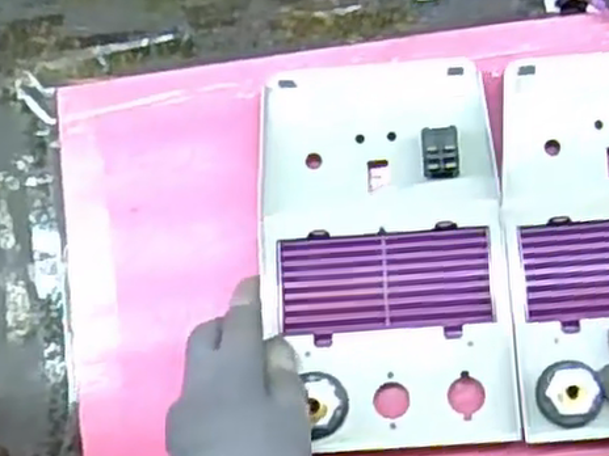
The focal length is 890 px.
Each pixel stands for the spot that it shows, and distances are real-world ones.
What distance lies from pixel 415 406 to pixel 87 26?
341 mm

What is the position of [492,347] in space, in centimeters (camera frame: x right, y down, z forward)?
(11.5, 7.3, 52.6)

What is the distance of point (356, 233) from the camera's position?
0.562 meters

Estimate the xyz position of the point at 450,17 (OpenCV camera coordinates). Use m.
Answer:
(0.100, -0.143, 0.595)

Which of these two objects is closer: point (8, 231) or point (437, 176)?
point (437, 176)

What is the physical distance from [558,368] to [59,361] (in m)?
0.317

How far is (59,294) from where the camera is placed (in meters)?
0.603

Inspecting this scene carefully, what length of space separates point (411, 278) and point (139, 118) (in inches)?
8.24

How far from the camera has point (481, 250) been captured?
0.543m

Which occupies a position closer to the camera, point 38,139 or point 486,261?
point 486,261

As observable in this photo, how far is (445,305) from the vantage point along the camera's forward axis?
54.4 cm

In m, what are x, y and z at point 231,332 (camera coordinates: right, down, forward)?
(-0.040, 0.060, 0.518)

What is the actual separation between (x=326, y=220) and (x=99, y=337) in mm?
165

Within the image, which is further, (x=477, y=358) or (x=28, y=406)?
(x=28, y=406)

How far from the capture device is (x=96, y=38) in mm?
630

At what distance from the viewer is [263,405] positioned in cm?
49.3

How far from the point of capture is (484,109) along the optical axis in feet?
1.779

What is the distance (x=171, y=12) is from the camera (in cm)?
62.2

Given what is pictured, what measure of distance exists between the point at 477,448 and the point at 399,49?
26.2 centimetres

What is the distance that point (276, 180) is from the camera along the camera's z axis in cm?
56.6

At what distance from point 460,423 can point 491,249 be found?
0.108m
